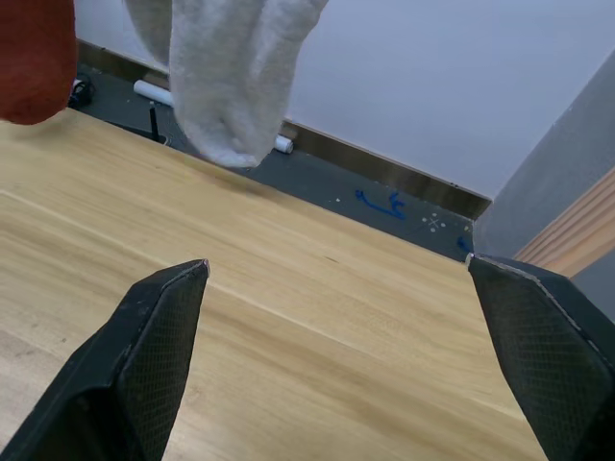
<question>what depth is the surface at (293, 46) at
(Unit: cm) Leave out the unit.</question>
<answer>27.3</answer>
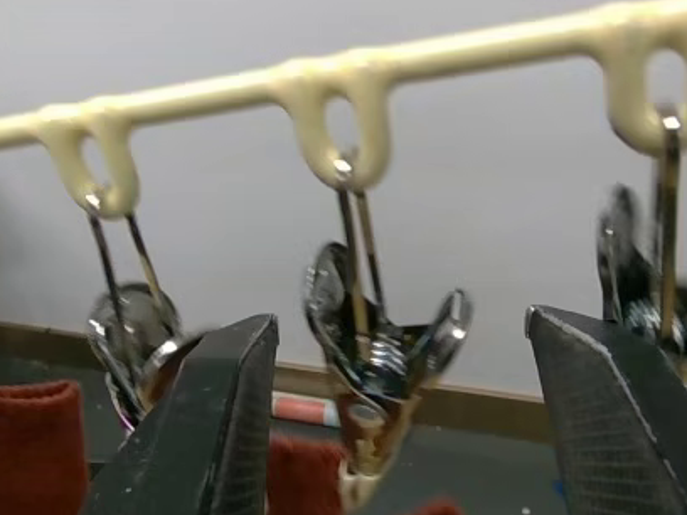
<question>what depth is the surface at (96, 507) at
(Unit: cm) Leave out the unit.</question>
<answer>6.3</answer>
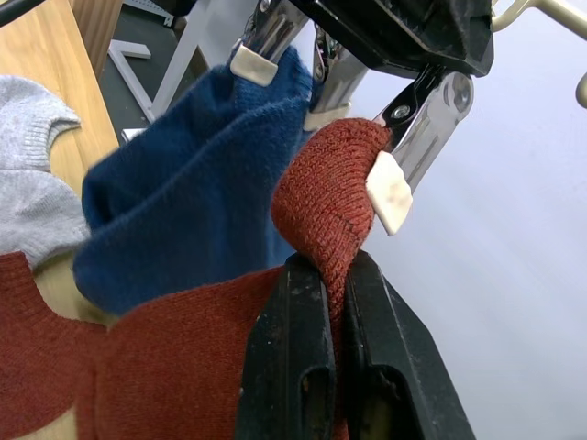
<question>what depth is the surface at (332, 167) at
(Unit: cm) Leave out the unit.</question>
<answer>8.2</answer>
